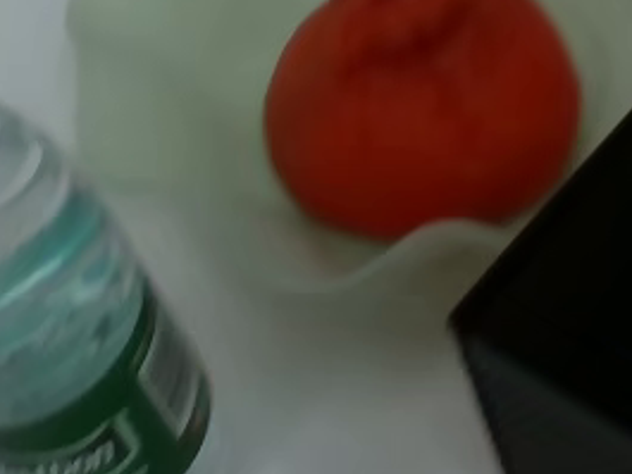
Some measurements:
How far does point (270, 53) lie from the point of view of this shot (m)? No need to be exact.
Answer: 0.47 meters
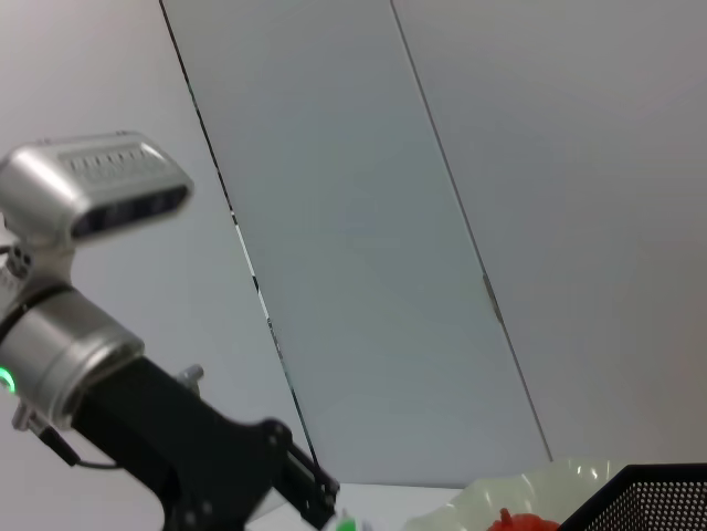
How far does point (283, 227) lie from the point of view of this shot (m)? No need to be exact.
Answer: 0.88 meters
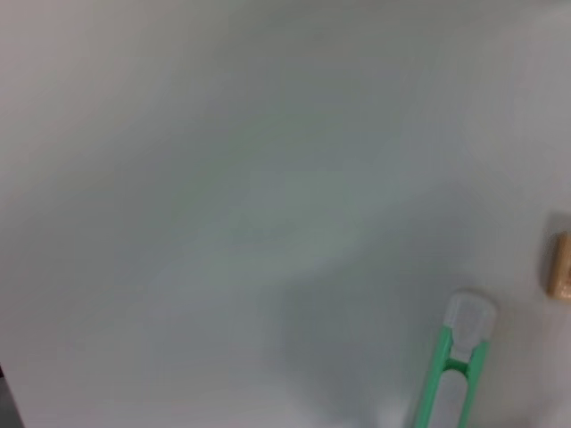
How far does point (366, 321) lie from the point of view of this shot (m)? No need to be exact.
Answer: 0.19 meters
